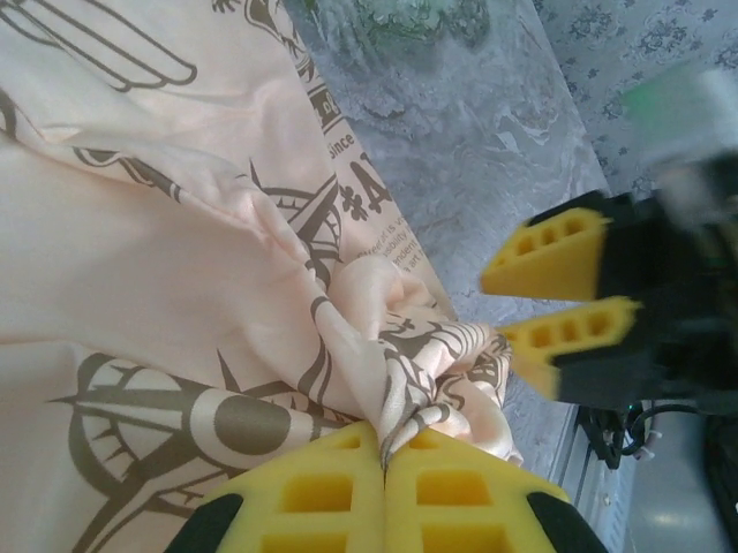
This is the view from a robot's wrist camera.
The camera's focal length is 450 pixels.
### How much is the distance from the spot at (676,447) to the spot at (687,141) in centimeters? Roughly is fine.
58

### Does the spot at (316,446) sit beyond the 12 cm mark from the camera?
No.

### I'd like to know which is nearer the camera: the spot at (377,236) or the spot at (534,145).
spot at (377,236)

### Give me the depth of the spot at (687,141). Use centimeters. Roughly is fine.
13

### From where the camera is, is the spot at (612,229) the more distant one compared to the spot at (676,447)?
No.

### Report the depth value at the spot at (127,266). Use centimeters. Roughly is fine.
14

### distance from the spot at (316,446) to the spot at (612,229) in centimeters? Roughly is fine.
17

